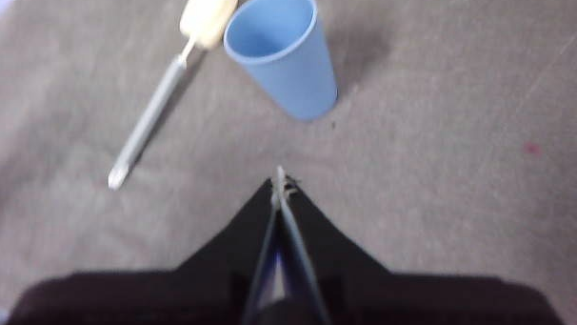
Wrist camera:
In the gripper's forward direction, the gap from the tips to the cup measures 28 centimeters.
